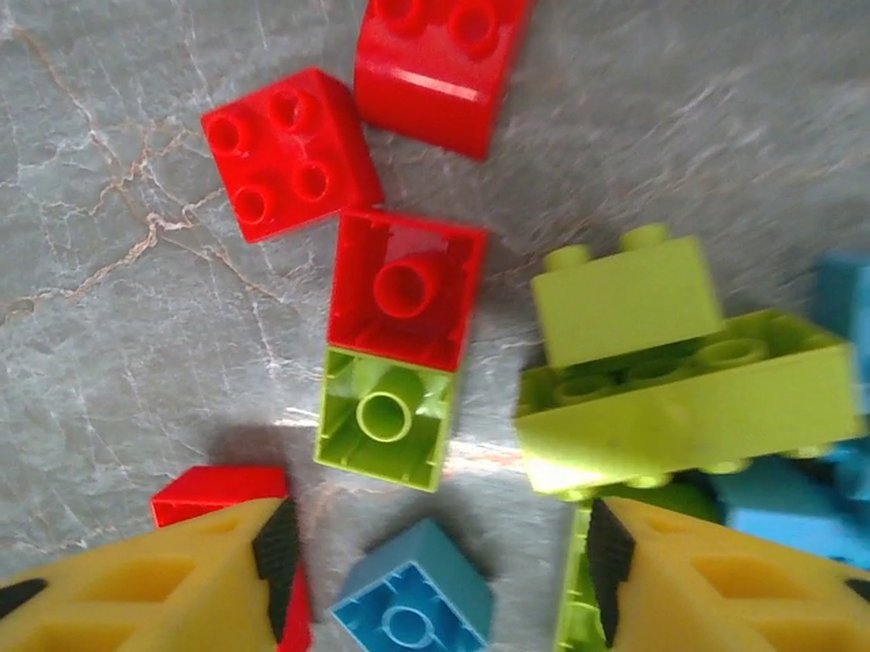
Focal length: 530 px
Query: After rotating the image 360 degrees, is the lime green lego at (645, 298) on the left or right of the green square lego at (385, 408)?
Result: Right
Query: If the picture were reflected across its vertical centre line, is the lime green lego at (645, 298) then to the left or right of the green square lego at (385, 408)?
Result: Left
